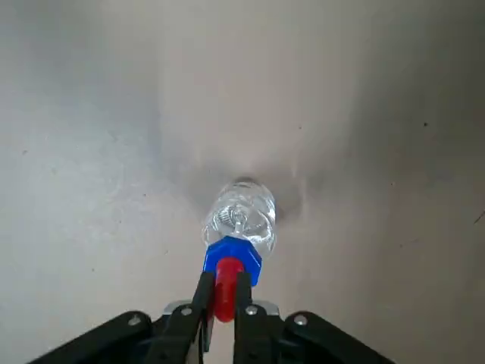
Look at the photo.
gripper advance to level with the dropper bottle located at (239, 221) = 6cm
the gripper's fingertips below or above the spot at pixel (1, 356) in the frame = above
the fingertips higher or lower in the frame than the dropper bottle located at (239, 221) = lower
